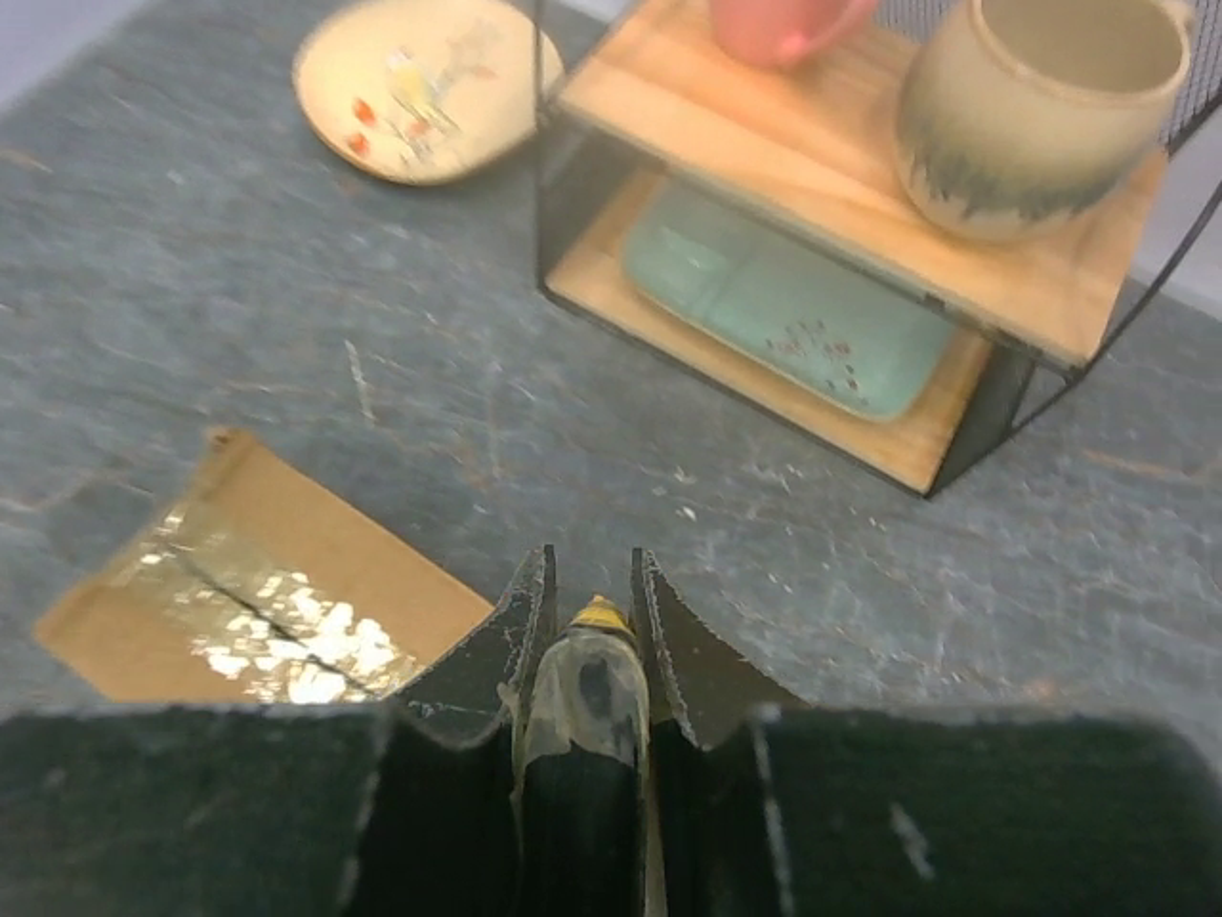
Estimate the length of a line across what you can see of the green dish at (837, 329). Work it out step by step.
Real size ≈ 21.8 cm
Opposite edges: (637, 221), (929, 376)
Size in pixels = sqrt((929 - 637)^2 + (376 - 221)^2) = 331 px
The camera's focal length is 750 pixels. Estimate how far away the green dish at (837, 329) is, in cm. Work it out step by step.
Distance = focal length * real size / size in pixels = 750 * 21.8 / 331 = 49.4 cm
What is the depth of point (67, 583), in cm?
43.0
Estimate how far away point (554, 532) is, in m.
0.460
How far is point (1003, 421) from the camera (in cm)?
40.4
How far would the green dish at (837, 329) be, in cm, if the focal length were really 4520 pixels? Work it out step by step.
Distance = focal length * real size / size in pixels = 4520 * 21.8 / 331 = 297.7 cm
